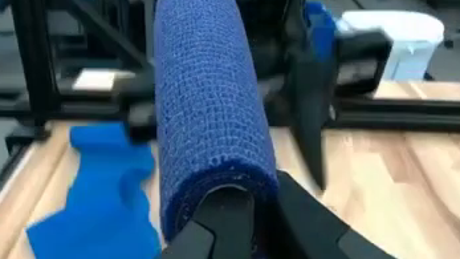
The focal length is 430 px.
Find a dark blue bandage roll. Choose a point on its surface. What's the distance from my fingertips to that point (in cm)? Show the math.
Where the fingertips would meet: at (258, 185), depth ≈ 10.9 cm
Dark blue bandage roll: at (216, 149), depth ≈ 9.4 cm
Ahead = object depth - fingertip depth = 9.4 - 10.9 = -1.5 cm
Right of the fingertips ≈ -1.1 cm
Down from the fingertips ≈ -1.0 cm
Total distance = √(ahead² + right² + down²) = √((-1.5)² + (-1.1)² + (-1.0)²) = 2.1 cm
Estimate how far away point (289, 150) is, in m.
0.59
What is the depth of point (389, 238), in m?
0.47
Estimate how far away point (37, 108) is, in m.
0.64
